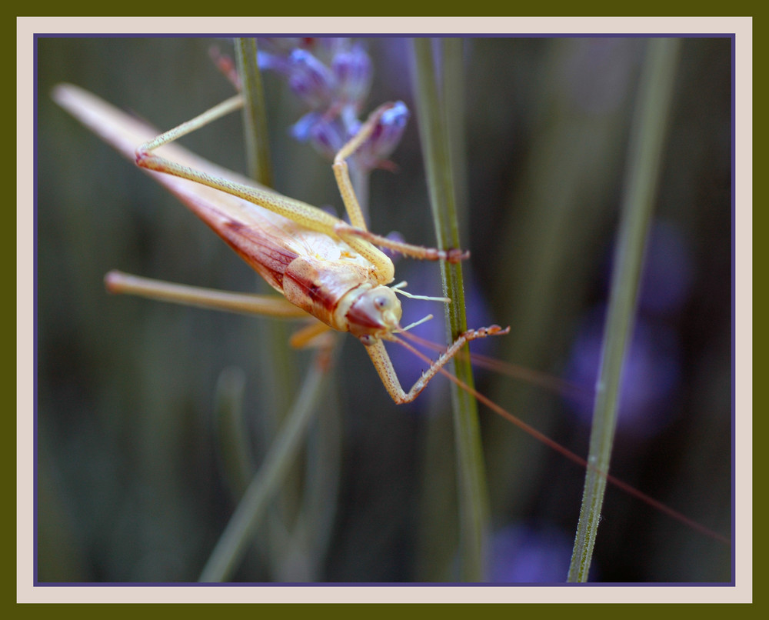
Work out how far the blurred grass stalk @ (454, 291) is from the camera's viewpoint. Answer in inches.
2.3 inches
